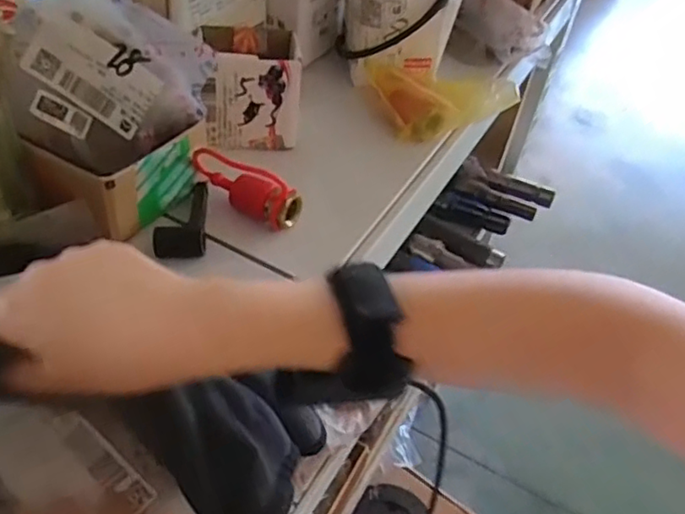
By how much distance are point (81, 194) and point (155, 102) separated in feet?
0.271

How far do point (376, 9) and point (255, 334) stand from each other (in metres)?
0.392

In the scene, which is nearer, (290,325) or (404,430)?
(290,325)

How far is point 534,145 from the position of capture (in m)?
2.380

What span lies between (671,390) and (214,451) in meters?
0.222

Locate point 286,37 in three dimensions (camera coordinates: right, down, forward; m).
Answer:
(-0.047, -0.186, 0.537)

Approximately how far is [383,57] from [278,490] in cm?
41.9

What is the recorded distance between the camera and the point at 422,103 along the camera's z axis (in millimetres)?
568

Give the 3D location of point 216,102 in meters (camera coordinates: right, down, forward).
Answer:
(-0.101, -0.124, 0.508)

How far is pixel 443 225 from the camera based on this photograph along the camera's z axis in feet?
3.346

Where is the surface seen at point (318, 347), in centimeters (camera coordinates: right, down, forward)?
(-1.1, 4.1, 28.6)

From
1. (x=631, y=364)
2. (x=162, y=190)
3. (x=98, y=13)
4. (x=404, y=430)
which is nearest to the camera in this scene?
(x=631, y=364)

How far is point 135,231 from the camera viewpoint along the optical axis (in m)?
0.453

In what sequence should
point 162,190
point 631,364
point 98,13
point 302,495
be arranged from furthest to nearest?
point 302,495 > point 162,190 > point 98,13 > point 631,364

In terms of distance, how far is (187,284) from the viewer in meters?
0.292

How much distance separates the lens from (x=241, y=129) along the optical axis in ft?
1.729

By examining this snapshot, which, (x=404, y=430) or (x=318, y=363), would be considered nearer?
(x=318, y=363)

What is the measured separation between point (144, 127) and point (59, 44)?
2.97 inches

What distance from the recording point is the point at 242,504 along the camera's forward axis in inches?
13.03

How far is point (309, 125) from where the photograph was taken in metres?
0.670

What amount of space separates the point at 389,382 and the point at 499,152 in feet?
2.847

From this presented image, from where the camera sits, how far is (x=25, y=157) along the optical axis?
424 millimetres
